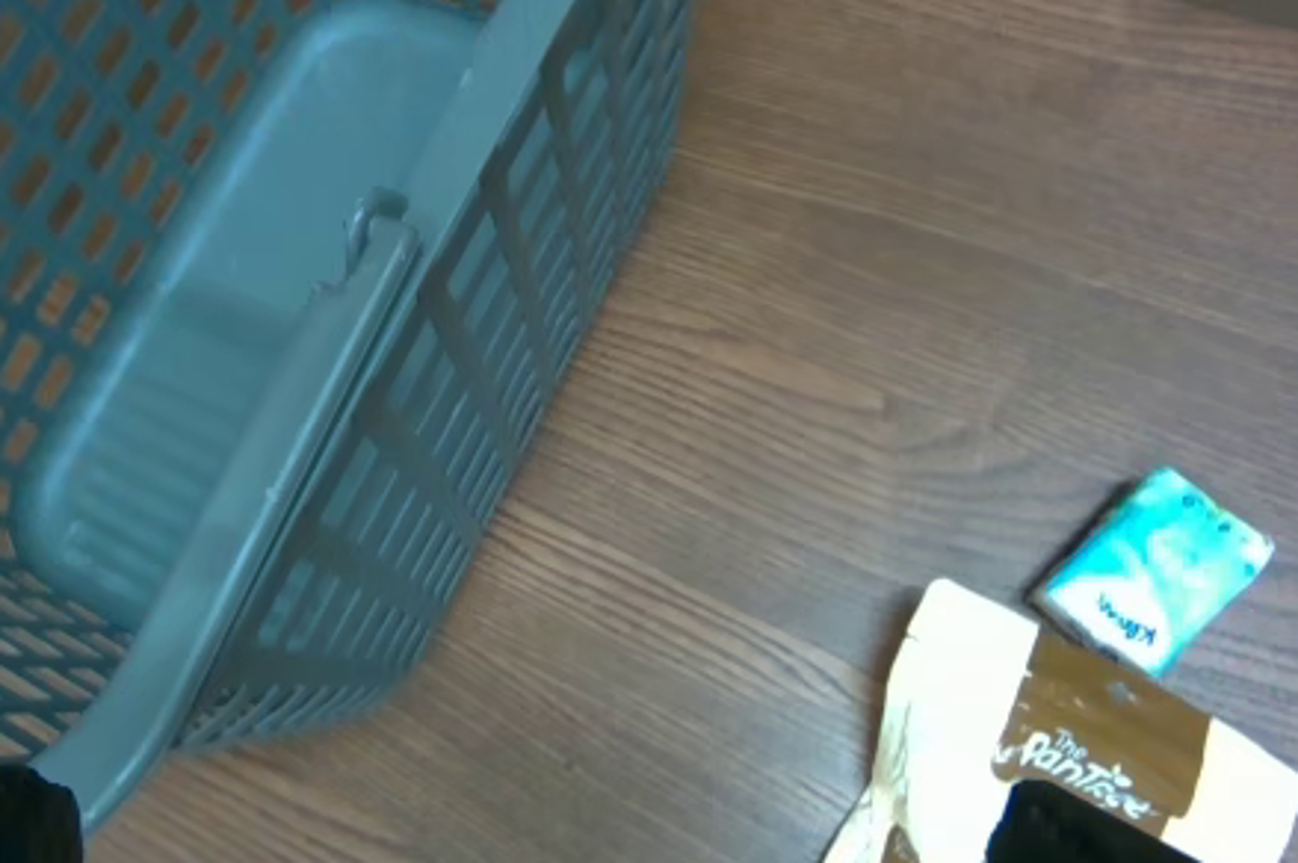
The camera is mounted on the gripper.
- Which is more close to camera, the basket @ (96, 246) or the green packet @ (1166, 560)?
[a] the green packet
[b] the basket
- a
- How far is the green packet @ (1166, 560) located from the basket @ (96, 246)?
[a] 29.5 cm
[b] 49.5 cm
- b
